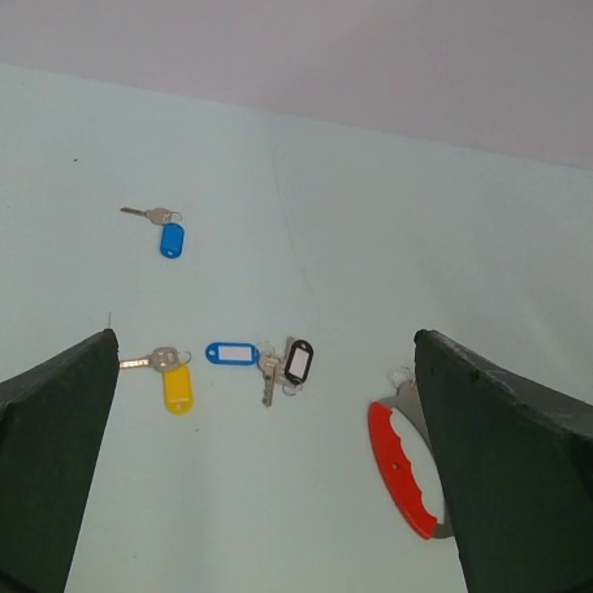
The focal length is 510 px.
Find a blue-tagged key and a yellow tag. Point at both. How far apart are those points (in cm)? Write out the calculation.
Blue-tagged key: at (223, 353), depth ≈ 45.7 cm
Yellow tag: at (177, 379), depth ≈ 42.7 cm
Offset across the image ≈ 4.0 cm
Depth offset = 45.7 - 42.7 = 3.0 cm
Straight-line distance = sqrt(offset across the image^2 + depth offset^2) = sqrt(4.0^2 + 3.0^2) = 5.0 cm
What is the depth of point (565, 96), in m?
0.76
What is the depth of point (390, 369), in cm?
49.5
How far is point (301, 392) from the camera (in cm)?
45.4
